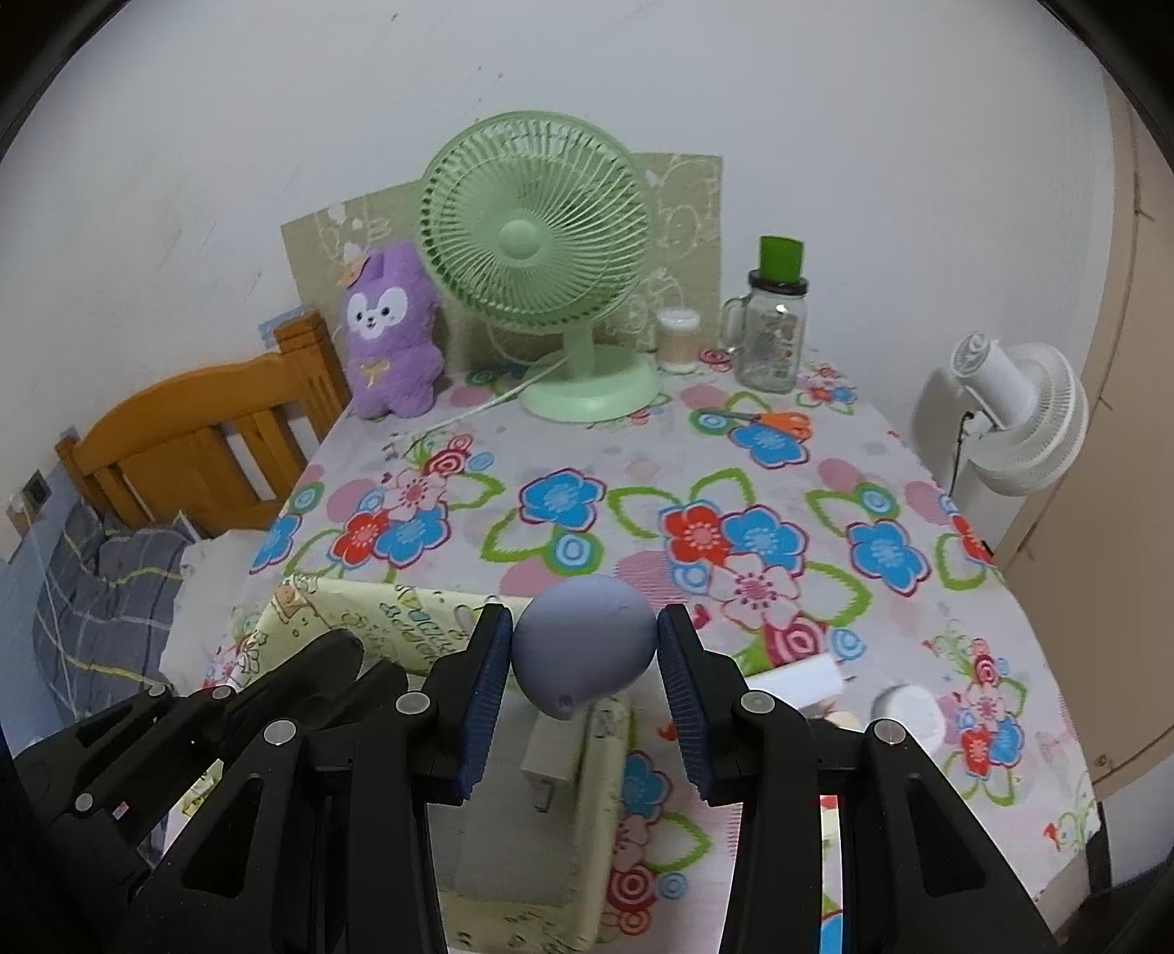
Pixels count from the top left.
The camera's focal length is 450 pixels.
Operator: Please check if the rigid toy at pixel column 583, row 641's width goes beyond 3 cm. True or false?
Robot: True.
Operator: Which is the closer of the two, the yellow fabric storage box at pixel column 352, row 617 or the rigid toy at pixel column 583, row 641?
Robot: The rigid toy.
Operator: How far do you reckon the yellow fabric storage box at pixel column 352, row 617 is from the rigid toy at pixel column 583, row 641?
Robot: 17 cm.
